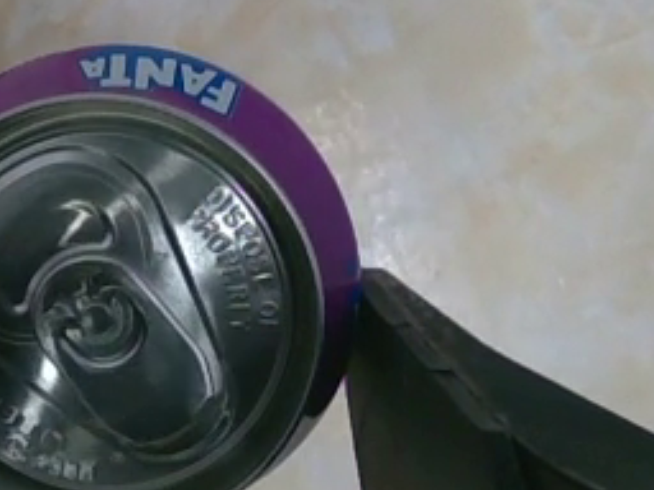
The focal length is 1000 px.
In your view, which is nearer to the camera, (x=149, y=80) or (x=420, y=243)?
(x=149, y=80)

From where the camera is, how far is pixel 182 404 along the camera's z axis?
0.408 ft

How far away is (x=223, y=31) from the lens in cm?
27.8

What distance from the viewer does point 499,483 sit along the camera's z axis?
0.089m

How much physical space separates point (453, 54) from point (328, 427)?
4.40 inches

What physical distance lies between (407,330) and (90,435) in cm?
4.1

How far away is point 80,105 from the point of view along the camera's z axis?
11.7 cm

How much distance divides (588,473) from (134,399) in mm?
59

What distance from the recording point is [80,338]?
0.122m

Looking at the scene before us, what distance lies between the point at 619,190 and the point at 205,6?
13.0 cm

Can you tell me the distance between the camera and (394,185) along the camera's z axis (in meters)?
0.291

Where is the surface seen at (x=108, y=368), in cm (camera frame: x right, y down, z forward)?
(-2.7, 1.5, 12.3)

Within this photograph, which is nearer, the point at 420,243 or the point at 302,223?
the point at 302,223

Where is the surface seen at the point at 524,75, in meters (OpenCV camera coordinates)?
(0.056, -0.049, 0.295)

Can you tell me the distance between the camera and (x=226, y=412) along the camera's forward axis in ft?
0.411

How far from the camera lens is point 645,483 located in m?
0.082
